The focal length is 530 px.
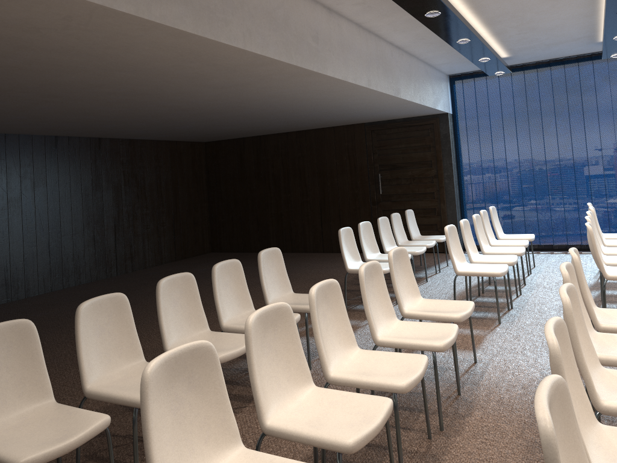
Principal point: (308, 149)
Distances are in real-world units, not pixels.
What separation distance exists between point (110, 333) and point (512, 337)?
330 centimetres

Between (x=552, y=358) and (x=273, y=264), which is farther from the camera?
(x=273, y=264)

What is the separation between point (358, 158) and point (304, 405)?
7.80 m

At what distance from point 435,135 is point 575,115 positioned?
225cm

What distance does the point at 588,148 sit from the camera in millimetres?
8424

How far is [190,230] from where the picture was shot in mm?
11185

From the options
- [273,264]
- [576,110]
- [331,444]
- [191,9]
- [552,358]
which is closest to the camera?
[552,358]

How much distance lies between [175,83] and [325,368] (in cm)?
317

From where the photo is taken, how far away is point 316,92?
6.08 metres

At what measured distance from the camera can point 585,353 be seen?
2.48 m

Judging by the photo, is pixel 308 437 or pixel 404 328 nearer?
pixel 308 437

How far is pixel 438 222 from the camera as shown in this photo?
30.7 feet

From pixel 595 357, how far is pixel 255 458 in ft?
5.49

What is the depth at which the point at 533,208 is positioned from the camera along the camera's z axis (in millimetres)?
8824

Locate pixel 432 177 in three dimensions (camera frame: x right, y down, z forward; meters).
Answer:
(2.22, 0.49, 9.44)

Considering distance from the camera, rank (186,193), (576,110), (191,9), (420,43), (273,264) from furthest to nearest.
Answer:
(186,193), (576,110), (420,43), (273,264), (191,9)

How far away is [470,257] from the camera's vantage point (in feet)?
18.6

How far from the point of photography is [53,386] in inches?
163

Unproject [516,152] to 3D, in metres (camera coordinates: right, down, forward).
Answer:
(3.53, 0.05, 8.96)

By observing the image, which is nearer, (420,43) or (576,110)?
(420,43)

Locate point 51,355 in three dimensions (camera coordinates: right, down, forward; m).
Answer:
(-2.41, 1.92, 4.95)

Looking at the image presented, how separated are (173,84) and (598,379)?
13.3 feet

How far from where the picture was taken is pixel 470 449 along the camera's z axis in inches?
109
